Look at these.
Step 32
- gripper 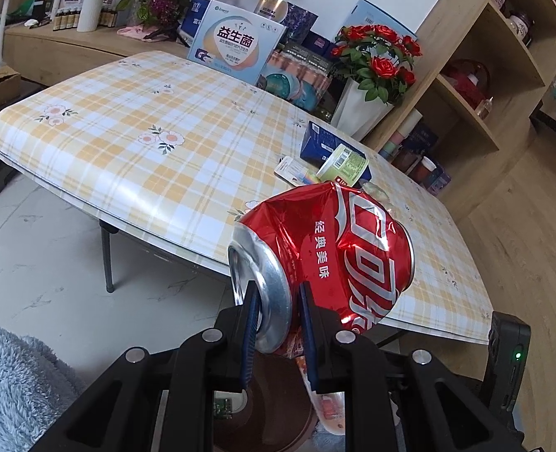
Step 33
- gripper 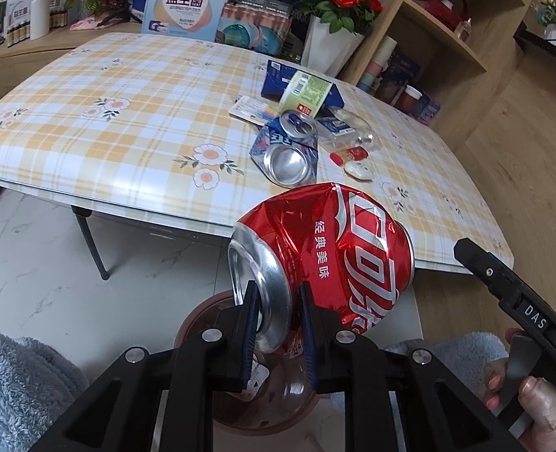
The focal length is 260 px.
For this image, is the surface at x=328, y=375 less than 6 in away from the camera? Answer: yes
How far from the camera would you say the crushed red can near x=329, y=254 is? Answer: 4.9 in
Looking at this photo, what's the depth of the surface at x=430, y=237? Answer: 13.2 in
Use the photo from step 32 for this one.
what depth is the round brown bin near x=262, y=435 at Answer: 17.1 in
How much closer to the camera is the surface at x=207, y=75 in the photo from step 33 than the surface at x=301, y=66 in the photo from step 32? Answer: 9.2 in
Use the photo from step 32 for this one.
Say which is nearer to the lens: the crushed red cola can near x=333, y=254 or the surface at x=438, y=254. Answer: the crushed red cola can near x=333, y=254
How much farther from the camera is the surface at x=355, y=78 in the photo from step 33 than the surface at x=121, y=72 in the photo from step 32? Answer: 10.0 in
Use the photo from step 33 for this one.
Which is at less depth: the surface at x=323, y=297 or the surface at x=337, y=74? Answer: the surface at x=323, y=297
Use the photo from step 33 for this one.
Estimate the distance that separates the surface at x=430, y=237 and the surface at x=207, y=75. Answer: 18.6 in
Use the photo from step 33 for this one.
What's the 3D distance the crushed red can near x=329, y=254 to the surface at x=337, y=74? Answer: 31.0 in
